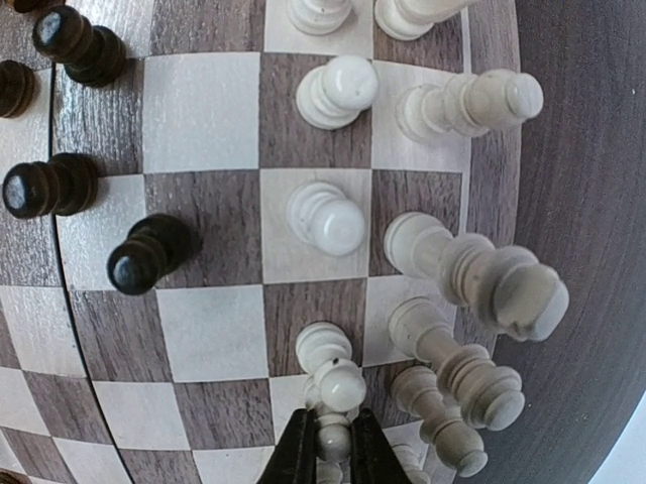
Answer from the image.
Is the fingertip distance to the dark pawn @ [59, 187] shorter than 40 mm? No.
